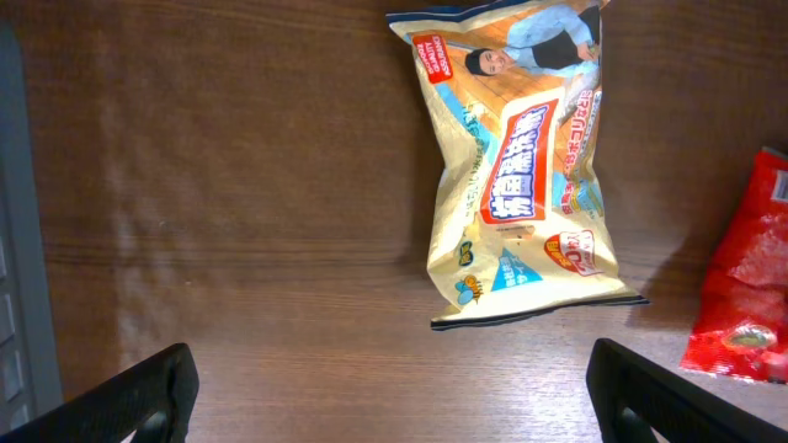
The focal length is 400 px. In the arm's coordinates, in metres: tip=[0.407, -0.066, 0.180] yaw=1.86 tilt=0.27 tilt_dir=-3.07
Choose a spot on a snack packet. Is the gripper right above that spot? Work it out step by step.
Snack packet: at (521, 262)
Where the gripper would land: (377, 218)
Offset right in the picture: about 0.090 m
Offset up in the picture: about -0.020 m
Picture right, in the arm's axes = (cos(yaw), sin(yaw)) = (cos(1.86), sin(1.86)) = (-0.285, 0.958)
Picture up, in the arm's axes = (-sin(yaw), cos(yaw)) = (-0.958, -0.285)
Move = offset right * picture right + offset up * picture up = 0.090 * (-0.285, 0.958) + (-0.020) * (-0.958, -0.285) = (-0.006, 0.092) m
New position = tip + move = (0.407, -0.066) + (-0.006, 0.092) = (0.401, 0.026) m
Length of the move = sqrt((-0.006)^2 + 0.092^2) = 0.092 m
Lined up (within 0.02 m)? 0.092 >= 0.02, so no
